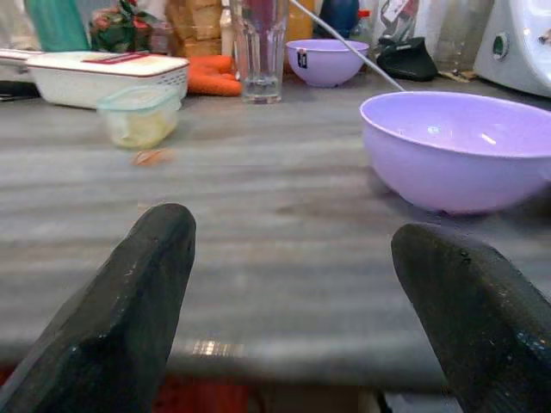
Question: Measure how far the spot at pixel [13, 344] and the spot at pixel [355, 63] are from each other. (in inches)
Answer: Approximately 21.2 inches.

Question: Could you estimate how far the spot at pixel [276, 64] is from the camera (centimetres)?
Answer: That's 47.0 centimetres.

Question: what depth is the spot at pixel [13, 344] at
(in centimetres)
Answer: Estimated at 16.0 centimetres.

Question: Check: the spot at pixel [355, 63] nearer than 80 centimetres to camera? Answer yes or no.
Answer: yes

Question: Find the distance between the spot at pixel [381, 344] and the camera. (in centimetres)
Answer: The camera is 16.0 centimetres from the spot at pixel [381, 344].

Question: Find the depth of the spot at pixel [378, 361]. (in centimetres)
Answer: 15.4 centimetres from the camera.

